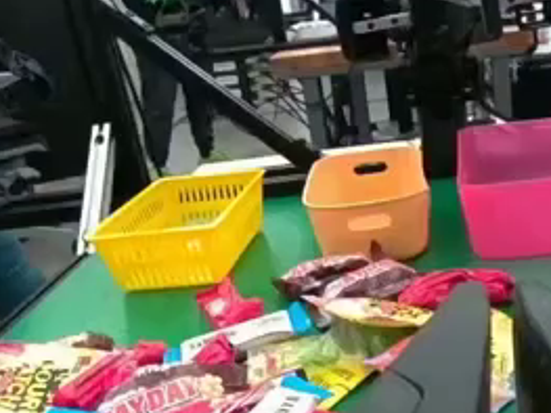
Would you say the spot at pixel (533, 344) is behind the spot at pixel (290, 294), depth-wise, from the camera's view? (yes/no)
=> No
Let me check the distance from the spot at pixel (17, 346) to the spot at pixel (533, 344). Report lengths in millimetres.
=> Around 466 mm, point to point.
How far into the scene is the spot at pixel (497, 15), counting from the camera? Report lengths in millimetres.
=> Somewhere near 514 mm.
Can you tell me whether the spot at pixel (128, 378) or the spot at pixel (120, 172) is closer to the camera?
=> Closer: the spot at pixel (128, 378)
